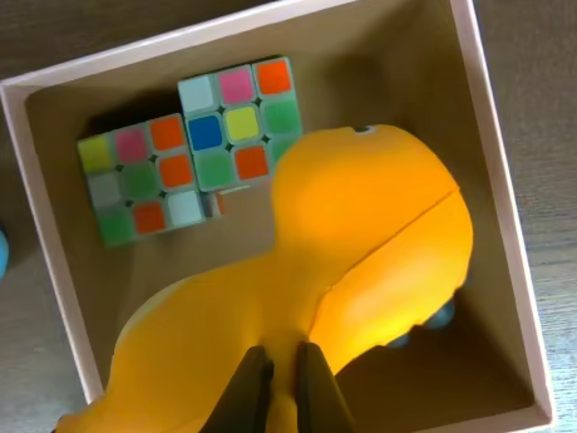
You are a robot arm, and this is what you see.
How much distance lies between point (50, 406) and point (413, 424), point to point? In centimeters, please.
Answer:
About 24.2 centimeters
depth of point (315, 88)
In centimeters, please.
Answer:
About 25.6 centimeters
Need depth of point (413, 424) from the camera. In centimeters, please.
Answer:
About 18.1 centimeters
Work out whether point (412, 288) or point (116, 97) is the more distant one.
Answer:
Point (116, 97)
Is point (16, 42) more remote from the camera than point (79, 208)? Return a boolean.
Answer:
True
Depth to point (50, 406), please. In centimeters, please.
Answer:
About 27.3 centimeters
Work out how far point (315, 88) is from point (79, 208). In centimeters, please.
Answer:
About 15.4 centimeters
